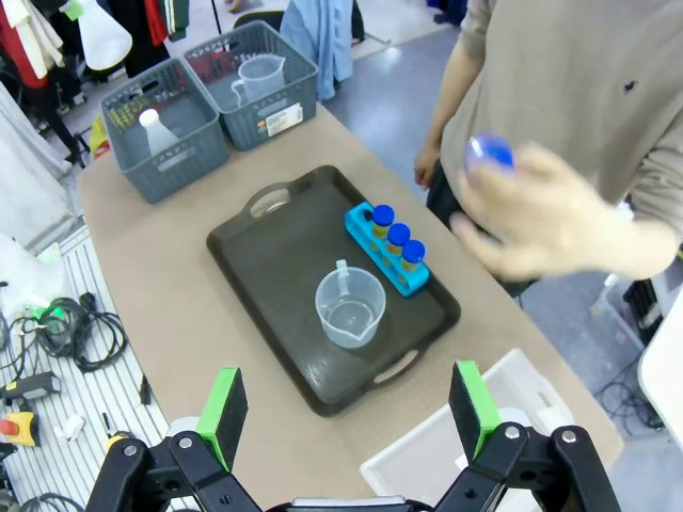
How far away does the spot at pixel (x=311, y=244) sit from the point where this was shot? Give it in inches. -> 27.1
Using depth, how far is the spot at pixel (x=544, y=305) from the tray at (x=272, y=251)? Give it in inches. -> 52.9
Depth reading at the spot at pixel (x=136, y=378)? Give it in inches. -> 28.3
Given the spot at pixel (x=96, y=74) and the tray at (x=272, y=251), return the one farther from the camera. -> spot at pixel (x=96, y=74)
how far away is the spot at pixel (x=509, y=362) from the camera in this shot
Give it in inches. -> 20.8
